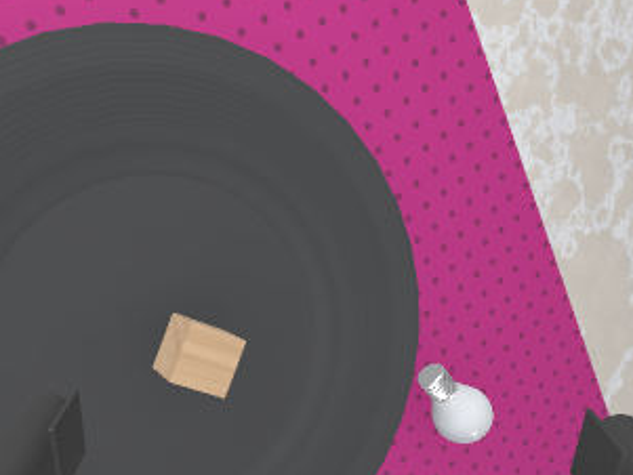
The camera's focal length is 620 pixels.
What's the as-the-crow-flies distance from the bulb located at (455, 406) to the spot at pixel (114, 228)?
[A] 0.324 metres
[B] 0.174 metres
[B] 0.174 metres
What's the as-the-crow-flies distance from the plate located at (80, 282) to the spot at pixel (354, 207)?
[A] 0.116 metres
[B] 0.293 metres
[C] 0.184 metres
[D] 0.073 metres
[A] 0.116 metres
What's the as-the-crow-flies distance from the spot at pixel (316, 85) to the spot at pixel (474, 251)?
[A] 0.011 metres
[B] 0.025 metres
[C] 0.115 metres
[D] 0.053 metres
[C] 0.115 metres
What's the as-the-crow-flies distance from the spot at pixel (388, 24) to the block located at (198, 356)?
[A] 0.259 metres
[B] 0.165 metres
[B] 0.165 metres
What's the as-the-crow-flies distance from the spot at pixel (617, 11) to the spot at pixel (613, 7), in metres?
0.016 metres
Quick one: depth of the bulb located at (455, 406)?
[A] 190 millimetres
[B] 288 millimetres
[B] 288 millimetres
